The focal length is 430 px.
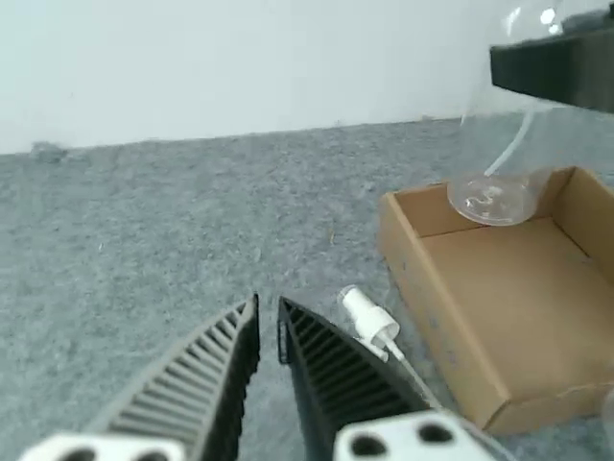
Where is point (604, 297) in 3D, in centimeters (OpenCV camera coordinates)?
(24.5, 5.2, 35.6)

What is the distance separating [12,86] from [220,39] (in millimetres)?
269

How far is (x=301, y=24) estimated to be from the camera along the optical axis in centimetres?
50.1

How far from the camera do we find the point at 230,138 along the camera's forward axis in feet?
1.88

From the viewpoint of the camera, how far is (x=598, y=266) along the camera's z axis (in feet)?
1.22

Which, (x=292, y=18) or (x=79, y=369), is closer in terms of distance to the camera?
(x=79, y=369)

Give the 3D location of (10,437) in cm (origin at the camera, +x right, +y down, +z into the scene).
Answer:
(-21.3, 14.6, 30.8)

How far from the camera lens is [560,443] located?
0.932 ft

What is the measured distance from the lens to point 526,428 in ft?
0.90

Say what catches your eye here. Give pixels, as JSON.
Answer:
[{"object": "open box", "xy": [403, 252]}]

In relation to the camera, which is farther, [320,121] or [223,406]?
[320,121]

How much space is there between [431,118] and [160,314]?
1.418 feet

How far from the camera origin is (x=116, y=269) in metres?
0.42

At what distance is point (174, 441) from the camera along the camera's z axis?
75mm

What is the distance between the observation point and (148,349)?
1.176ft

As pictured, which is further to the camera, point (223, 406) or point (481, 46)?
point (481, 46)

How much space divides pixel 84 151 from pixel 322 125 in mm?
316

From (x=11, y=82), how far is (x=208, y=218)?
31.9cm
